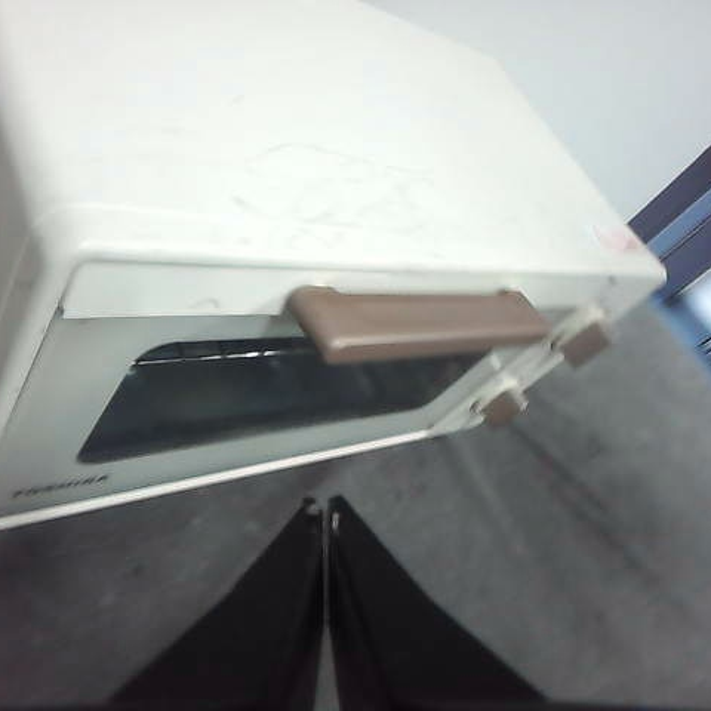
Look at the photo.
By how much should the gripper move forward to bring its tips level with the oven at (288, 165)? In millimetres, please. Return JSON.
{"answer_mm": 143}

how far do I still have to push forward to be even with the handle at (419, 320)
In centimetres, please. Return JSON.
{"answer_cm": 13.4}

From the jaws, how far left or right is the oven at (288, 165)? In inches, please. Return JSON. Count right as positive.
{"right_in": -0.6}

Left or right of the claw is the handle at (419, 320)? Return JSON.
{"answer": "right"}

